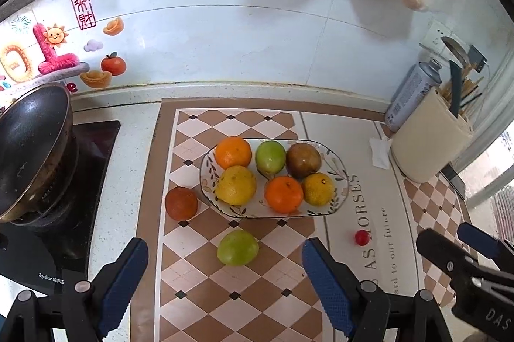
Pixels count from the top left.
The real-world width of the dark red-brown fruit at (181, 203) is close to 53mm.
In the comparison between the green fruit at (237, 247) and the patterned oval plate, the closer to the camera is the green fruit.
